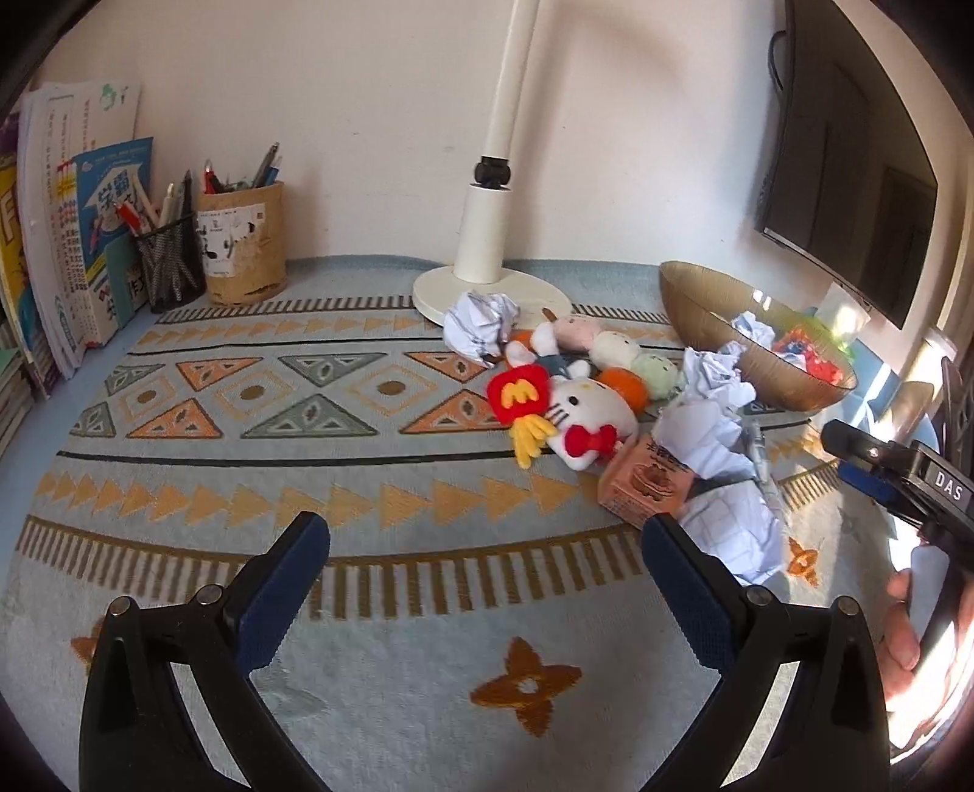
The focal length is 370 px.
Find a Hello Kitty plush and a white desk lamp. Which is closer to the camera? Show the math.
Hello Kitty plush: pixel (590, 416), depth ~ 19.8 cm
White desk lamp: pixel (478, 268), depth ~ 36.3 cm
Depths: 19.8 < 36.3
Closer: Hello Kitty plush
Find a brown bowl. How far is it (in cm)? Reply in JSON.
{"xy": [708, 328], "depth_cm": 27.3}
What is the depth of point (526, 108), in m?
0.321
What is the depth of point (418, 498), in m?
0.183
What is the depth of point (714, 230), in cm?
45.1
